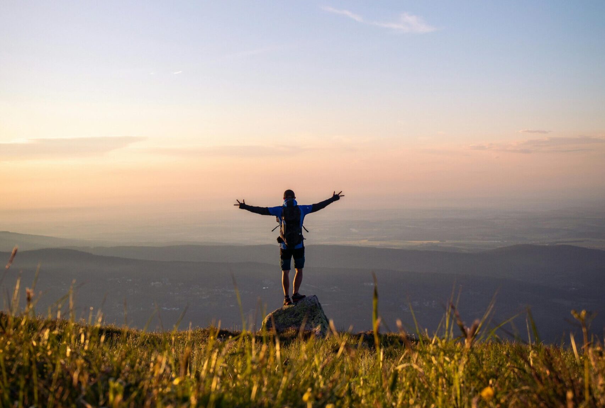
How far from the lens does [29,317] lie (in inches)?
146

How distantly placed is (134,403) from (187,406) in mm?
374

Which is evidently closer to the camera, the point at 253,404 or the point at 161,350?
the point at 253,404

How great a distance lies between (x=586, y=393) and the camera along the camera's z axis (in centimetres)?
235

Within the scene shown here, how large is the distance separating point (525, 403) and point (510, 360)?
58.9 inches

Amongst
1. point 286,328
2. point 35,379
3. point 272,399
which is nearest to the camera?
point 35,379

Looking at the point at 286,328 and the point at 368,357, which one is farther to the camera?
the point at 286,328

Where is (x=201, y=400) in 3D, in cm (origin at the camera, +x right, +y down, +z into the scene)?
(-58, 114, 256)

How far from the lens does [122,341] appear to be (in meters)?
6.45

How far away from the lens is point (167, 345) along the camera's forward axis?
327 centimetres

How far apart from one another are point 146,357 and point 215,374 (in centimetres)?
192

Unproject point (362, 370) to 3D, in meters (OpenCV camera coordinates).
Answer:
(0.47, 1.32, 3.49)

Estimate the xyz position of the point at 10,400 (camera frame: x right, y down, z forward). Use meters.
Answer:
(-1.74, 1.17, 2.62)

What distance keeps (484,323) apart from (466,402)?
1124 mm

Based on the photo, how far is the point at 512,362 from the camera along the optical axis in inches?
162

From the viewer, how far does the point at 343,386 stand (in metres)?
3.24

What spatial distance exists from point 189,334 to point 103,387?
2.25ft

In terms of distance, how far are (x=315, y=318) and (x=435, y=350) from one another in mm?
11688

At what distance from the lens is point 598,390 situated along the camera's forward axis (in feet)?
8.73

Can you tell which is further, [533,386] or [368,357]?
[368,357]

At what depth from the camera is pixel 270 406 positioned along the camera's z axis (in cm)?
272

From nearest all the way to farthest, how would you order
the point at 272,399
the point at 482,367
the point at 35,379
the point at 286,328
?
the point at 35,379 → the point at 272,399 → the point at 482,367 → the point at 286,328

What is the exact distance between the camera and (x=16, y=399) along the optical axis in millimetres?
2674
